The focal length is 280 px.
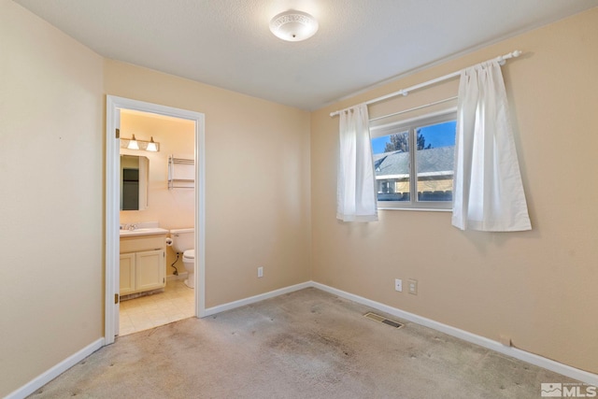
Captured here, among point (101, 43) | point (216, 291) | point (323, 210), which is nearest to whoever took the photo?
point (101, 43)

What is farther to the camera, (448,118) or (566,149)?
(448,118)

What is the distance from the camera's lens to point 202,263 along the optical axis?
2840 millimetres

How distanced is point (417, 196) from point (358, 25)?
161 centimetres

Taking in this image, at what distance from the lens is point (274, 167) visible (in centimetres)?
349

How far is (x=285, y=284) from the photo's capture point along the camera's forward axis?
359cm

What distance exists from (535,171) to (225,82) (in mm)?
2781

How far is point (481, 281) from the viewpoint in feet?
7.37

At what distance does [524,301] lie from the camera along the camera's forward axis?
203cm

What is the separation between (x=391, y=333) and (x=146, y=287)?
288 cm

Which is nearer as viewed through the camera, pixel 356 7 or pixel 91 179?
pixel 356 7

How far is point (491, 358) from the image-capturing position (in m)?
2.06

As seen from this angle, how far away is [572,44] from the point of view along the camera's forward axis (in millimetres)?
1842

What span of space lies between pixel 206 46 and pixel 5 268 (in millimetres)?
1957

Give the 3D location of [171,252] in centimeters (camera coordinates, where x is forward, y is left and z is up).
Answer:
(420, 192, -80)

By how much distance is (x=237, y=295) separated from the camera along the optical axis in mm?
3135

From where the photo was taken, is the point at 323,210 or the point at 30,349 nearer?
the point at 30,349

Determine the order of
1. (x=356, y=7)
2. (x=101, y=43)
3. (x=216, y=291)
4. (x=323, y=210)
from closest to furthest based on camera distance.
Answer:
(x=356, y=7) → (x=101, y=43) → (x=216, y=291) → (x=323, y=210)

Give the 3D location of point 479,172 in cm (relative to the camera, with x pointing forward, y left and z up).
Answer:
(215, -140, 21)

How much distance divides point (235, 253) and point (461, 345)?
227 cm

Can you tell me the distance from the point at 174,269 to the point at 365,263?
114 inches

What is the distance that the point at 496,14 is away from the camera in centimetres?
181

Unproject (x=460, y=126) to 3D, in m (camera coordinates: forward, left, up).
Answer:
(2.28, -1.32, 0.60)
